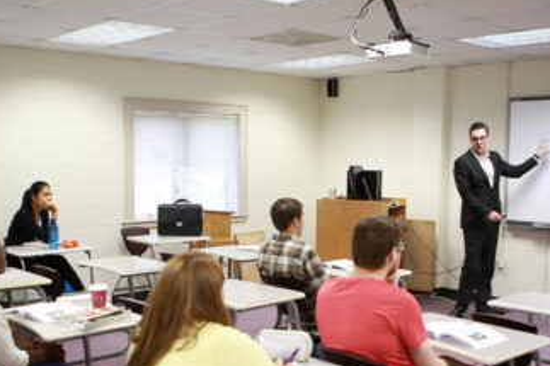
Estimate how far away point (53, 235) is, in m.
5.773
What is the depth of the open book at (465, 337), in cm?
282.6
